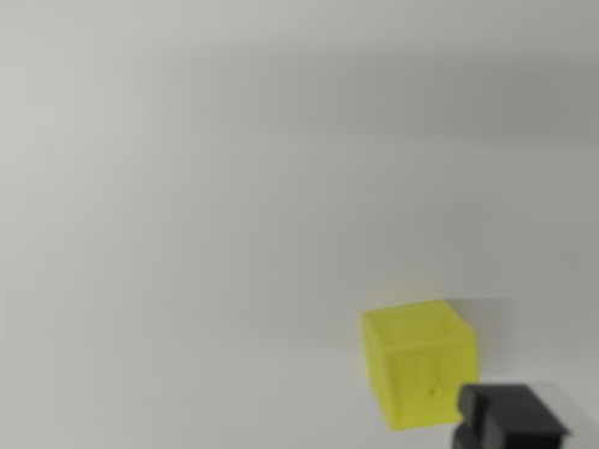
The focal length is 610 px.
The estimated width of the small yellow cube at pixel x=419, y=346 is 6.4 centimetres.
